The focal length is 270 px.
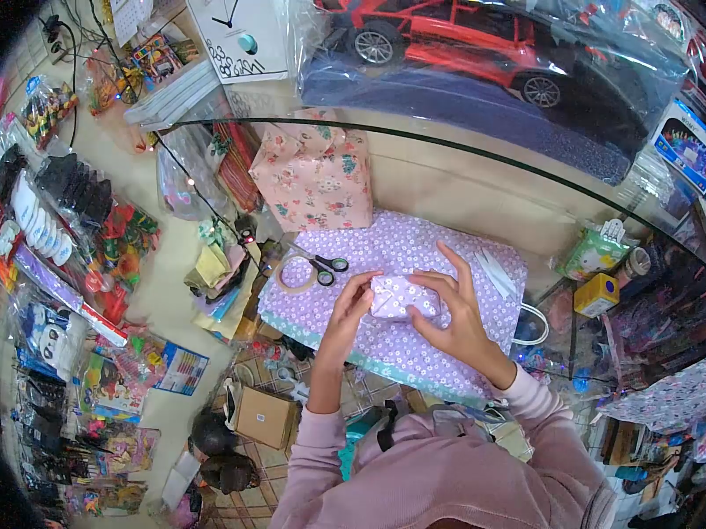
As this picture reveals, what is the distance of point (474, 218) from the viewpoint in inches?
20.97

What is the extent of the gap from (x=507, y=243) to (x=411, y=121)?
0.496 m

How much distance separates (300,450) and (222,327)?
2.387 feet

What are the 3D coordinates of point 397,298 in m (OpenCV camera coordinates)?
(0.057, 0.044, 0.343)

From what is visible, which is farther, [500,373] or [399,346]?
[399,346]

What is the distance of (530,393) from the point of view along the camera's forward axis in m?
0.306

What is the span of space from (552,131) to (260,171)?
1.506ft

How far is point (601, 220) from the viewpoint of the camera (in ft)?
1.071

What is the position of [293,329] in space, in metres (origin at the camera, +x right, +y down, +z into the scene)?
(-0.120, 0.130, 0.524)

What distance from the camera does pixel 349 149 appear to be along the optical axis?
1.404 ft

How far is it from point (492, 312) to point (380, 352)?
233 millimetres

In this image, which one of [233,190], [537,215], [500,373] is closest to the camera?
[500,373]

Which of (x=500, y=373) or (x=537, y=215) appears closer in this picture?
(x=500, y=373)

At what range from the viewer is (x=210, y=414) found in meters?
1.148

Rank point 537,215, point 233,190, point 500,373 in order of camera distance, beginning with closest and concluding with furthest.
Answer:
point 500,373 → point 537,215 → point 233,190

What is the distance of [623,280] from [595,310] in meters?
0.092

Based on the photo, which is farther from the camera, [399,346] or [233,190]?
[233,190]

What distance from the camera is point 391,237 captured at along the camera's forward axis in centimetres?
57.8

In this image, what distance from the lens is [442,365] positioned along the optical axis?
0.444 m

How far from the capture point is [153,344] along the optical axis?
80.9 centimetres

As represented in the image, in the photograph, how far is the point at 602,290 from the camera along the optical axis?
13.85 inches

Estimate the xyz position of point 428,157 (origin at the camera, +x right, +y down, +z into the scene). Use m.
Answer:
(0.140, -0.201, 0.468)

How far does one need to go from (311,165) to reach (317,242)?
0.693 feet
